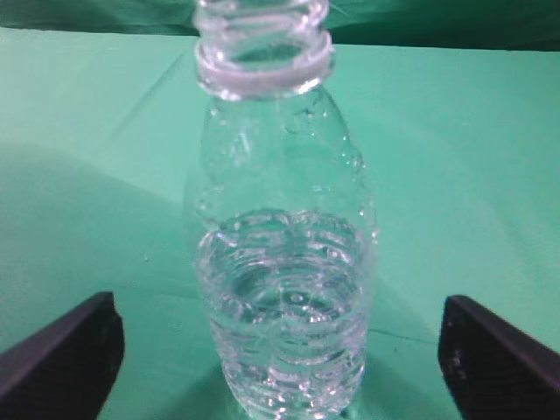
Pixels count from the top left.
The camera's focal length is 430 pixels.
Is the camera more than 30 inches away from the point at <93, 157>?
No.

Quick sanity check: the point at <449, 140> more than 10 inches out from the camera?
Yes.

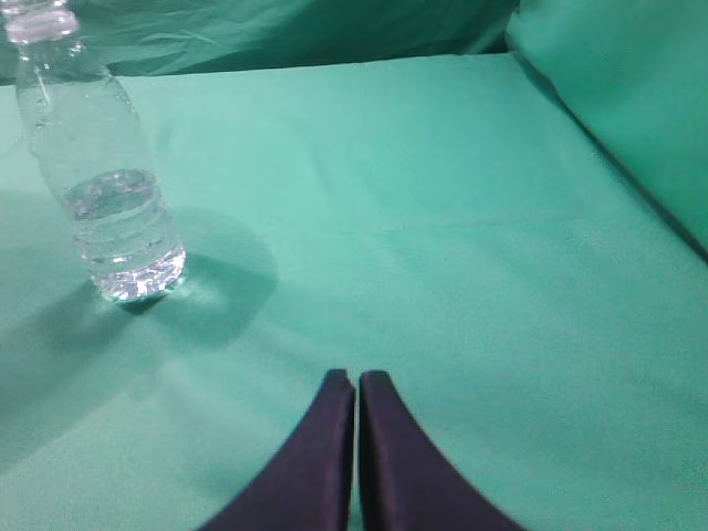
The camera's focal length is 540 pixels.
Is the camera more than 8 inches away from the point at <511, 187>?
Yes.

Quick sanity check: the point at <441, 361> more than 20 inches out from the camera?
No.

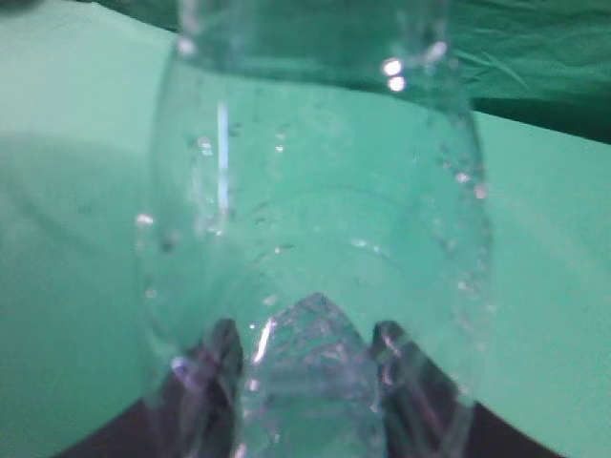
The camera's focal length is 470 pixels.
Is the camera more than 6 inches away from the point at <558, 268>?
Yes.

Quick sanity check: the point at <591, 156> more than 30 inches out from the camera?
No.

